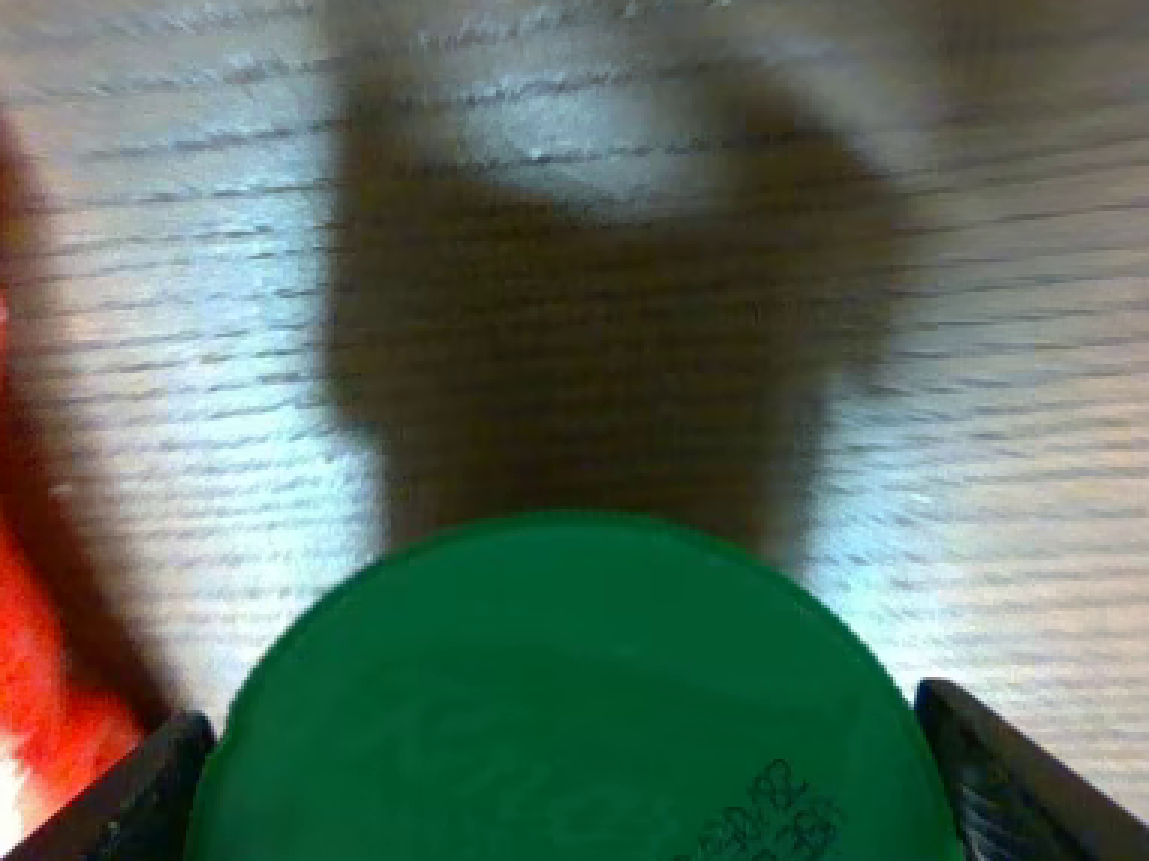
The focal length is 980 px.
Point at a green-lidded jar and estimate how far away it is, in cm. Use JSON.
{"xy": [569, 769], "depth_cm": 7.4}
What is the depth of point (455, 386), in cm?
11.0
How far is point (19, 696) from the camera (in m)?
0.114
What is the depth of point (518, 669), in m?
0.077
